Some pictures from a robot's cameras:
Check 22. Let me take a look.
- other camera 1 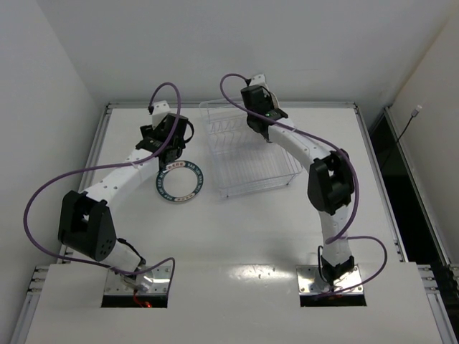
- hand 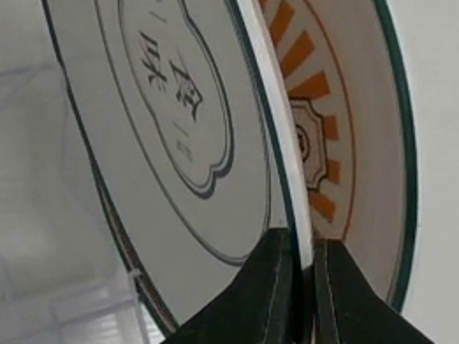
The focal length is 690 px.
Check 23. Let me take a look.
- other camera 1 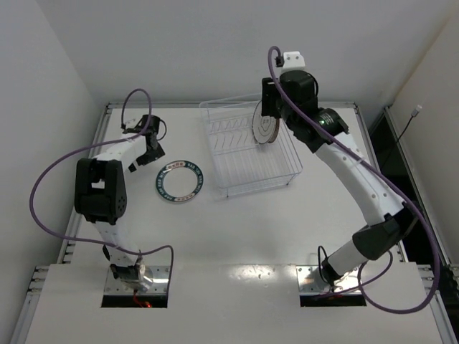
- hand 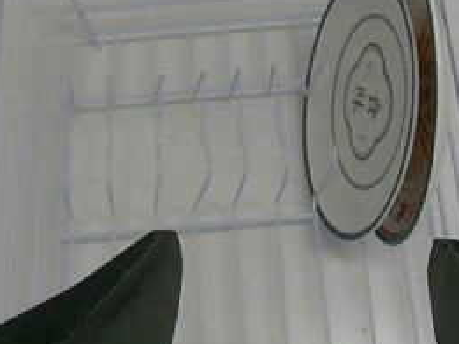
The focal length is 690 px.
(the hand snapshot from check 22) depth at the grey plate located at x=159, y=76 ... 7.7 inches
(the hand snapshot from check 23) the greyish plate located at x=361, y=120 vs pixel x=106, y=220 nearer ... the greyish plate located at x=361, y=120
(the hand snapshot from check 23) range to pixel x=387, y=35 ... 16.9 inches
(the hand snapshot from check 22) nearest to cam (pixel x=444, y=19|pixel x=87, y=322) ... pixel x=87, y=322
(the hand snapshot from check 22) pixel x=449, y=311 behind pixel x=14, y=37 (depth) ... 2.0 inches
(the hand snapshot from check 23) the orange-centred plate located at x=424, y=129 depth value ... 14.9 inches
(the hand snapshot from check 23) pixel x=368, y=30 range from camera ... 17.9 inches
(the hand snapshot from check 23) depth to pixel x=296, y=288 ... 20.4 inches
